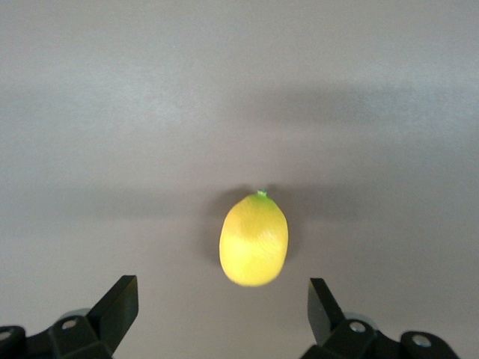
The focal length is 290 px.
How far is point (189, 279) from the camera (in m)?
0.32
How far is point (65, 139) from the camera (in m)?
0.28
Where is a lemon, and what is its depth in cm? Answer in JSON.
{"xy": [253, 239], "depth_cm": 24.8}
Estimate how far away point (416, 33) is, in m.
0.26
